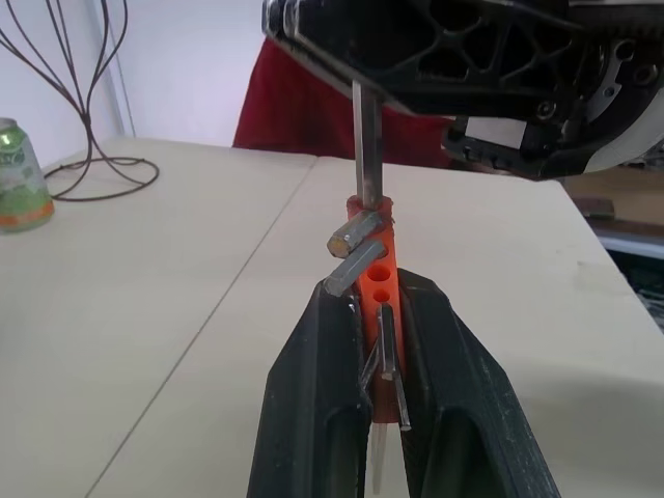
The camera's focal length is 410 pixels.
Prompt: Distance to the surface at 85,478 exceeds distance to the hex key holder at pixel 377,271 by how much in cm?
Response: 14.5

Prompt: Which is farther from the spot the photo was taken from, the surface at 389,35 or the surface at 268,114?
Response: surface at 268,114

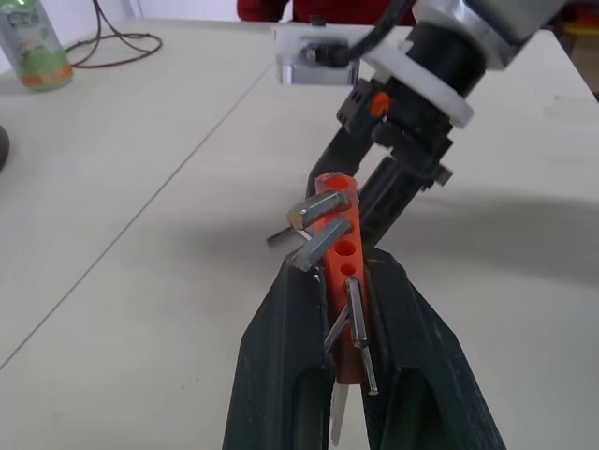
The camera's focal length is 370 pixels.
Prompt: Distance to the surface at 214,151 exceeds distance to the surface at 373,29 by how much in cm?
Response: 19.8

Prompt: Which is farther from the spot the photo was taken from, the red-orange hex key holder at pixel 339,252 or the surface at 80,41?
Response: surface at 80,41

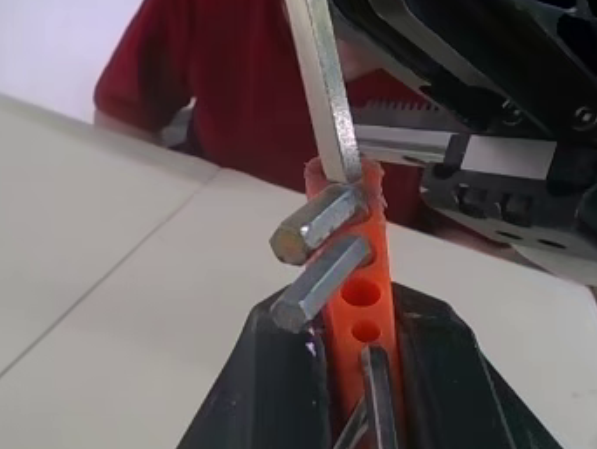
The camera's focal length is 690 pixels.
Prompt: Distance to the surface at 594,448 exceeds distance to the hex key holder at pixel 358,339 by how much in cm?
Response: 35.7

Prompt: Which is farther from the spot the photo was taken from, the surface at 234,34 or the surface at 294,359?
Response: surface at 234,34

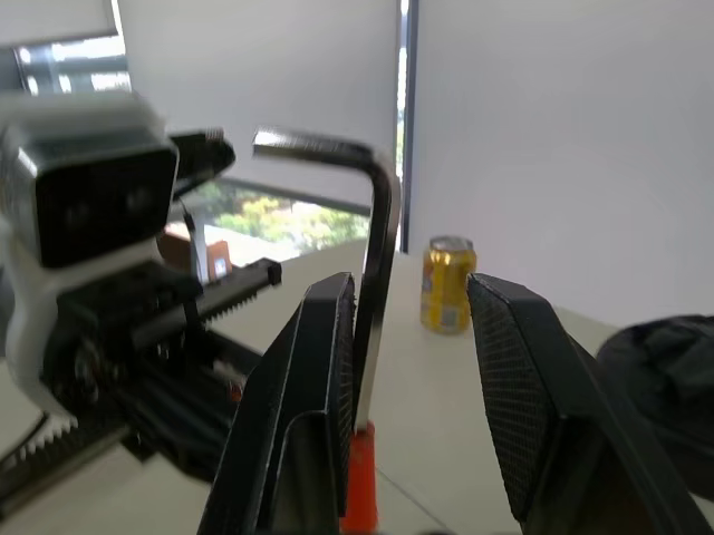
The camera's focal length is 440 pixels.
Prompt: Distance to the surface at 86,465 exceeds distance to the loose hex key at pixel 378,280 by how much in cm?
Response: 3.8

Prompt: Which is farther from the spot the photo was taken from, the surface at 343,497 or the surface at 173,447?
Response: surface at 173,447

